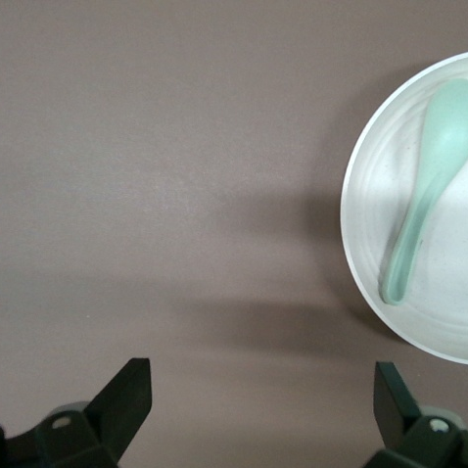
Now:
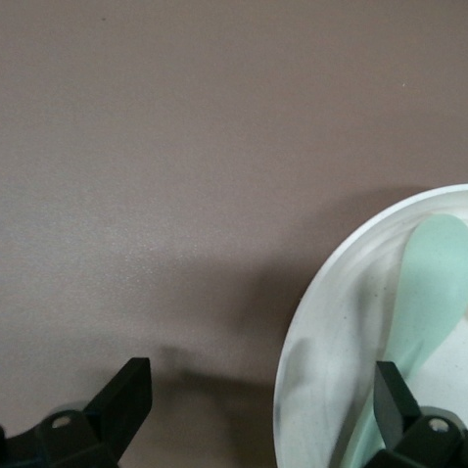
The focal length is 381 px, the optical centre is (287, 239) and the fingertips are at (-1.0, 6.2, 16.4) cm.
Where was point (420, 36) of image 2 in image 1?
out of view
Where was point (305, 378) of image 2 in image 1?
[360, 209]
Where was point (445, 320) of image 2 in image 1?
[458, 155]
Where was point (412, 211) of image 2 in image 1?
[431, 80]
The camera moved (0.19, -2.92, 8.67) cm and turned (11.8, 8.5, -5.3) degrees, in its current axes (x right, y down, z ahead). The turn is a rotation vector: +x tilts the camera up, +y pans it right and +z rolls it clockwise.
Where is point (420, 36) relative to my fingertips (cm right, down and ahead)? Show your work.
In image 1: out of view, so can't triangulate
Depth ≈ 21.3 cm
Right of the camera ≈ 7.6 cm
Down from the camera ≈ -11.5 cm
From the fingertips = (right, down, depth) − fingertips = (7.6, -11.5, 21.3) − (-1.0, 6.2, 16.4) = (8.6, -17.7, 4.9) cm
Would the fingertips close on that exact spot? no
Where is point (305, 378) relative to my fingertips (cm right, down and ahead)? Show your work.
In image 1: (360, 209)
Lens distortion: small
Without the rotation = (360, 209) rotated by (-11.8, -8.5, 5.3) degrees = (302, 292)
Disparity in y = 292 − 378 = -86 px
Pixels from centre = 292 − 239 = 53 px
Depth = (focal length × move down − pixels from centre × move ahead) / disparity = (381 × (-2.92) − 53 × 8.67) / (-86) = (-1112.52 − 459.51) / (-86) = -1572.03 / (-86) = 18.3 cm
Right of the camera = (x − centre x) × depth / focal length = (305 − 287) × 18.3 / 381 = 0.9 cm
Down from the camera = (y − centre y) × depth / focal length = (378 − 239) × 18.3 / 381 = 6.7 cm
From the fingertips = (right, down, depth) − fingertips = (0.9, 6.7, 18.3) − (-1.0, 6.2, 16.4) = (1.9, 0.5, 1.9) cm
Would the fingertips close on that exact spot? no
